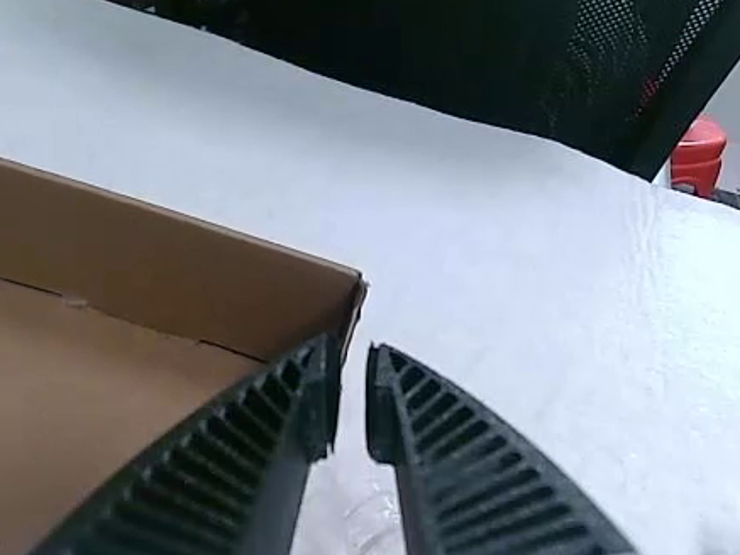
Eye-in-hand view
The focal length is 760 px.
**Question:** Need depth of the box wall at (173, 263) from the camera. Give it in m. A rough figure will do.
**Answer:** 0.26 metres.

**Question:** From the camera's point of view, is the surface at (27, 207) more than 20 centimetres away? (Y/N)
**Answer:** Y.

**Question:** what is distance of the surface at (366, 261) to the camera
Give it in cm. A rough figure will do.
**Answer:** 34 centimetres.

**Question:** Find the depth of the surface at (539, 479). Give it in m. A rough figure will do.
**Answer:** 0.10 metres.

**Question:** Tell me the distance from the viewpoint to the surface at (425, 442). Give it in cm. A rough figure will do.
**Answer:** 11 centimetres.

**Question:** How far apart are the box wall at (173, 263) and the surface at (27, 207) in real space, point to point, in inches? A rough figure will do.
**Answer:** 2 inches.

